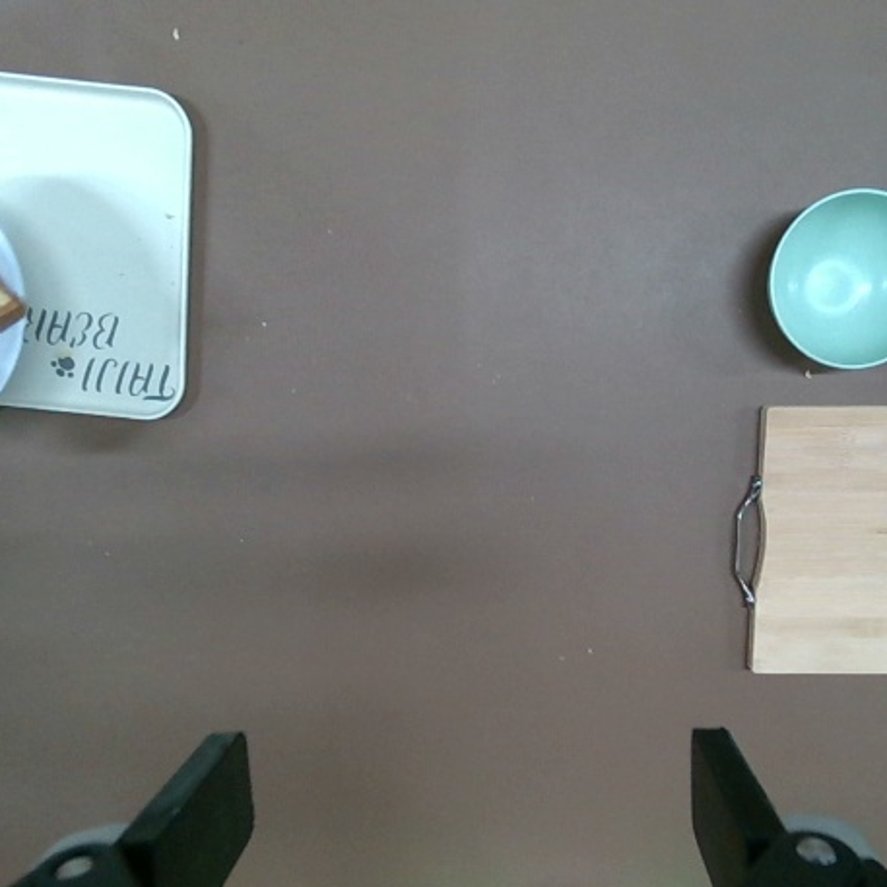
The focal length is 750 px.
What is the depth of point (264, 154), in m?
0.61
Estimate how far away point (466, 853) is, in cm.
70.3
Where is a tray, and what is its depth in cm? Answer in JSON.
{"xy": [80, 173], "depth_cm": 60.9}
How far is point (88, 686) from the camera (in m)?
0.68
